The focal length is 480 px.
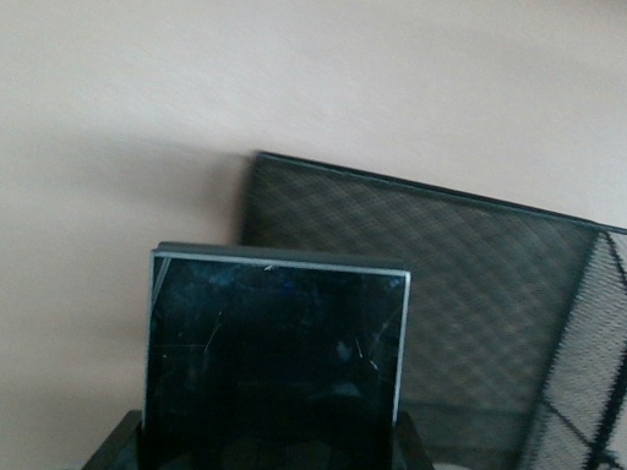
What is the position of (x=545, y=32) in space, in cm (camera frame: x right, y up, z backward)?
(14.7, 12.9, -30.8)

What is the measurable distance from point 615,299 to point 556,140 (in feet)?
0.367

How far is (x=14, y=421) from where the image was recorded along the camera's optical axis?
29.7cm

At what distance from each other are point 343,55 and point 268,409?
22.5cm

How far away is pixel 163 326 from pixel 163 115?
18.2 centimetres

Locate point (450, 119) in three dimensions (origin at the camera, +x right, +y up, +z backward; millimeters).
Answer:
(87, 74, -308)

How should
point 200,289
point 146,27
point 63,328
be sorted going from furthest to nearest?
point 63,328
point 146,27
point 200,289

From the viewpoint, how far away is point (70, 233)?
0.926ft

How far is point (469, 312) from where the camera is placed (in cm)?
33.2

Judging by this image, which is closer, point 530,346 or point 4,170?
point 4,170

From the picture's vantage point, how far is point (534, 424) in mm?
356

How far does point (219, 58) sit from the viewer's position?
11.00 inches

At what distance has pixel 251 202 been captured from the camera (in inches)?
11.60

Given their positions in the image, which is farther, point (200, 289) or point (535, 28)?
point (535, 28)

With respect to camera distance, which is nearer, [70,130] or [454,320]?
[70,130]

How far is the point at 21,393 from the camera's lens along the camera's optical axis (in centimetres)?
29.4

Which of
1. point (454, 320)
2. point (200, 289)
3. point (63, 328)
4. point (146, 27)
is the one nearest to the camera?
point (200, 289)

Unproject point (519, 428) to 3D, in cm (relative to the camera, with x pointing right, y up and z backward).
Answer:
(15.8, -14.8, -35.7)

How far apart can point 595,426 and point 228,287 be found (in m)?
0.287

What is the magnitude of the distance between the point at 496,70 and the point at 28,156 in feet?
0.950

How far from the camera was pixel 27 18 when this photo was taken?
0.853 feet

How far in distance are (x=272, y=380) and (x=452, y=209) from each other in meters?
0.218

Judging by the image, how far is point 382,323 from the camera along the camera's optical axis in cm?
13.5
